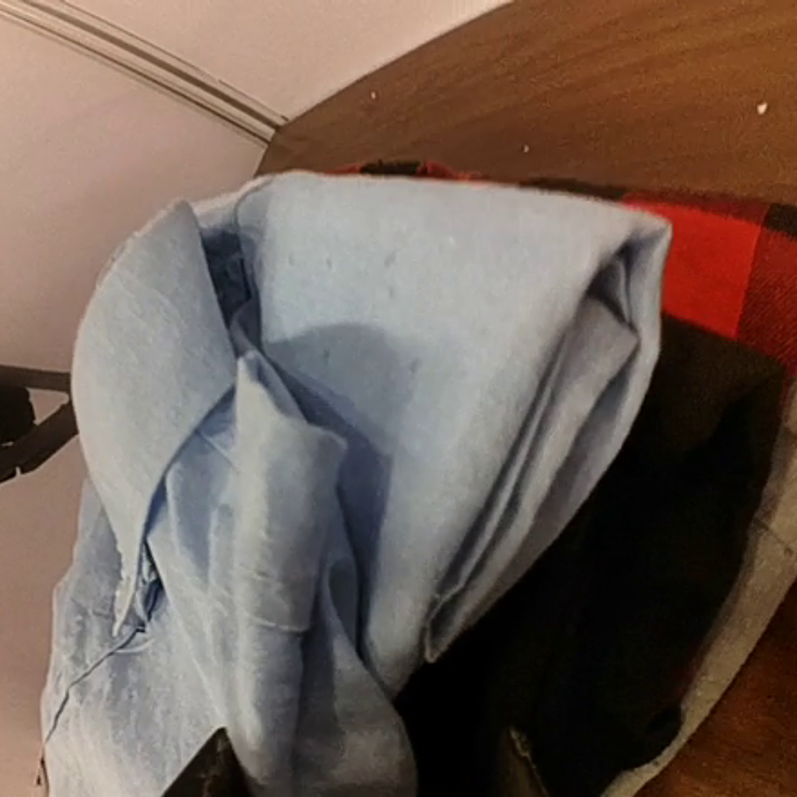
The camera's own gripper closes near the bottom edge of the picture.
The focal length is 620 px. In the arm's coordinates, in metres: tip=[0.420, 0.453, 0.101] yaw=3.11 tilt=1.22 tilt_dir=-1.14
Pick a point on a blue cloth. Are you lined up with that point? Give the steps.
Blue cloth: pixel (352, 384)
Going straight down, the gripper lands at: (373, 759)
Offset right in the picture ≈ 0.016 m, ignoring height (the point only appears left of the landing spot because of the viewpoint)
Offset up in the picture ≈ 0.059 m
Picture right, in the arm's axes = (cos(yaw), sin(yaw)) = (cos(3.11), sin(3.11)) = (-1.000, 0.032)
Picture up, in the arm's axes = (-sin(yaw), cos(yaw)) = (-0.032, -1.000)
Move = offset right * picture right + offset up * picture up = 0.016 * (-1.000, 0.032) + 0.059 * (-0.032, -1.000) = (-0.018, -0.058) m
New position = tip + move = (0.420, 0.453) + (-0.018, -0.058) = (0.402, 0.395) m
Length of the move = sqrt((-0.018)^2 + (-0.058)^2) = 0.061 m
Lined up (within 0.02 m)? 0.061 >= 0.02, so no
